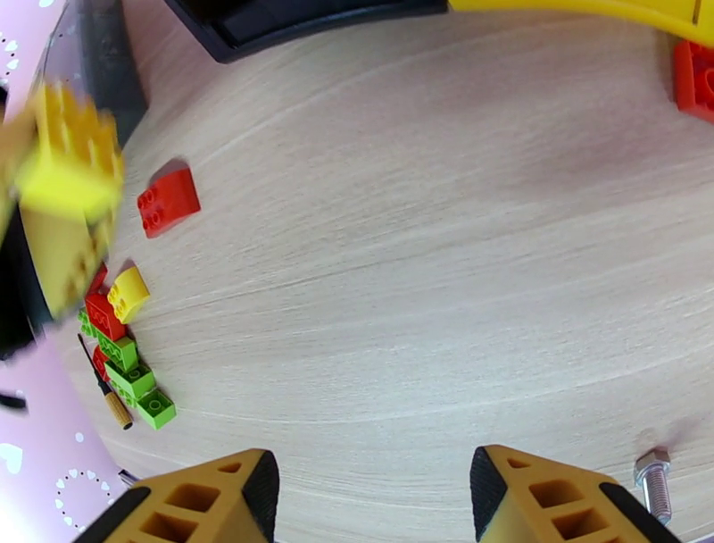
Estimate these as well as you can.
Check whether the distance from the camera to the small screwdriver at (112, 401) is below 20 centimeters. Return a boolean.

false

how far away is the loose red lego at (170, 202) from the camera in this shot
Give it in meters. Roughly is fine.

It's 0.22 meters away.

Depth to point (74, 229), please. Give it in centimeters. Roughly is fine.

Around 10 centimeters.

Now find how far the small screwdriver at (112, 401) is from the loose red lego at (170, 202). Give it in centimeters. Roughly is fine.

36 centimeters or so.

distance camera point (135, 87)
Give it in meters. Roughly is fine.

It's roughly 0.22 meters from the lens.

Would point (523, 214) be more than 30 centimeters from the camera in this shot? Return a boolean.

false

